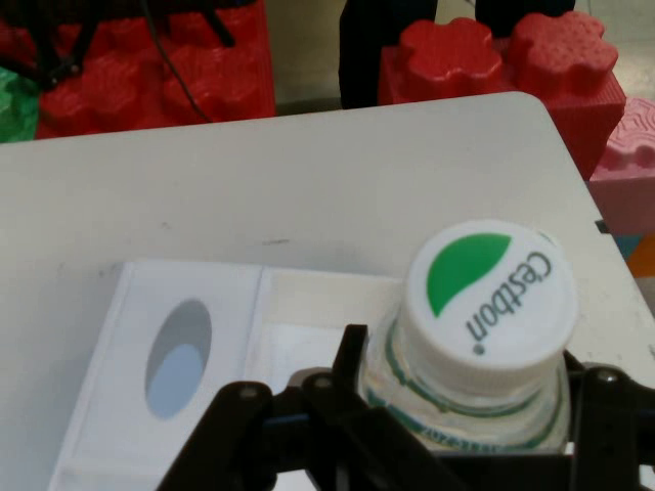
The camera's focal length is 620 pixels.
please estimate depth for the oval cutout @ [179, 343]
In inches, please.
19.2 inches

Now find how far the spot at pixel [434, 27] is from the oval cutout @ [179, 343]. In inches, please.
22.3 inches

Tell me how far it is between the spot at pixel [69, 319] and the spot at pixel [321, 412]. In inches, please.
17.8 inches

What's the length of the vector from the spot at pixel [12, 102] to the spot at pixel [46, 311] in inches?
14.1 inches

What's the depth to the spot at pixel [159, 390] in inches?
18.7 inches

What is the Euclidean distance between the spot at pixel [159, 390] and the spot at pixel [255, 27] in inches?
21.8 inches

